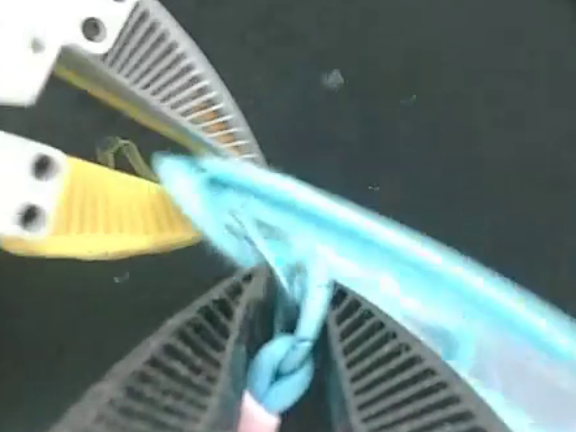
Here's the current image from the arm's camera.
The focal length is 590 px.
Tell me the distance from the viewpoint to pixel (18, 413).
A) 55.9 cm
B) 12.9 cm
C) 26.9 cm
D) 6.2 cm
C) 26.9 cm
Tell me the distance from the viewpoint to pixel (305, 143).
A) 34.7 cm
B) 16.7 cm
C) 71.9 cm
A) 34.7 cm
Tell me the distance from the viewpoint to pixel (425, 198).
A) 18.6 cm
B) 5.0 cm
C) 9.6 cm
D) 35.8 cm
D) 35.8 cm
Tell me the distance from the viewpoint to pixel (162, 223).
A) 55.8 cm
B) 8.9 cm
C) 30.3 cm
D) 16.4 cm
D) 16.4 cm
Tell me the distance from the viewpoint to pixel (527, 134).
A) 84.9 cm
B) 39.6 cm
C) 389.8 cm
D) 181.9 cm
B) 39.6 cm
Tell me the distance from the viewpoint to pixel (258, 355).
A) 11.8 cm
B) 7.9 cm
A) 11.8 cm
